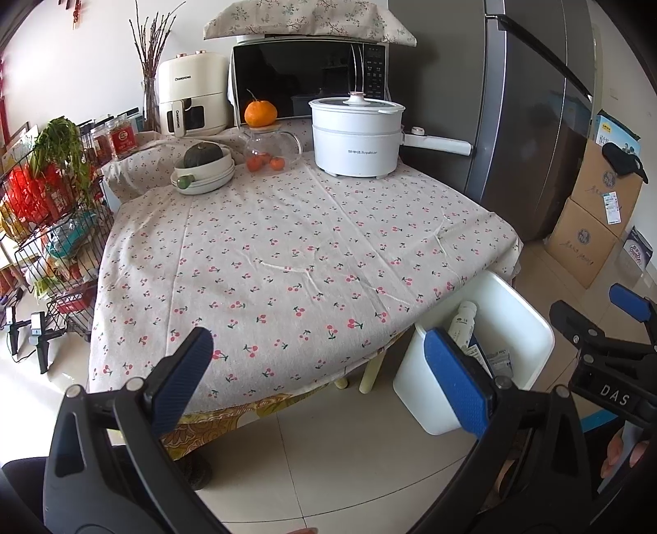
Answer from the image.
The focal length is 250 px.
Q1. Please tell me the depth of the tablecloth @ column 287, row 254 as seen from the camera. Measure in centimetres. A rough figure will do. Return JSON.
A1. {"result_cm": 38}

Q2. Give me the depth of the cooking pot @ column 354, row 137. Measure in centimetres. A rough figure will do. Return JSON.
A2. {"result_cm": 50}

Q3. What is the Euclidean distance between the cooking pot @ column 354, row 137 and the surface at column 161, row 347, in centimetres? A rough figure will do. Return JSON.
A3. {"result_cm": 52}

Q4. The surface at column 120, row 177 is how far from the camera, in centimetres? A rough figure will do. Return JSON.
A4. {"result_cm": 59}

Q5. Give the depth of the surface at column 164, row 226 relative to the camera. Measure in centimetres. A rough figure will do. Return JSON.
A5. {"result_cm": 45}

